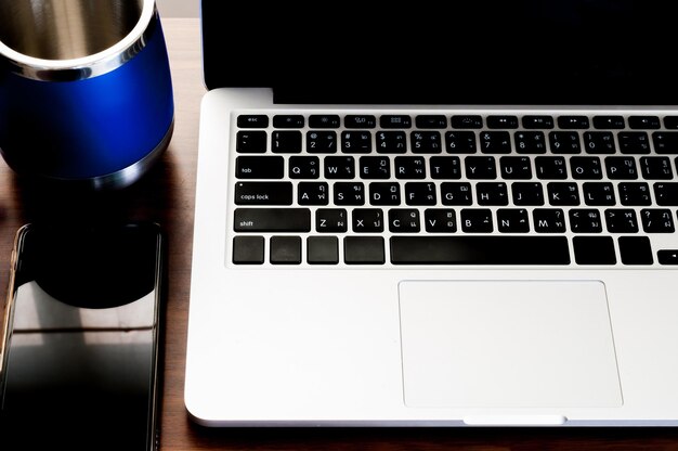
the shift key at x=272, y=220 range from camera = 25.5 inches
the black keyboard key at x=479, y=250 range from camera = 25.5 inches
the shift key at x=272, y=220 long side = 1.6 inches
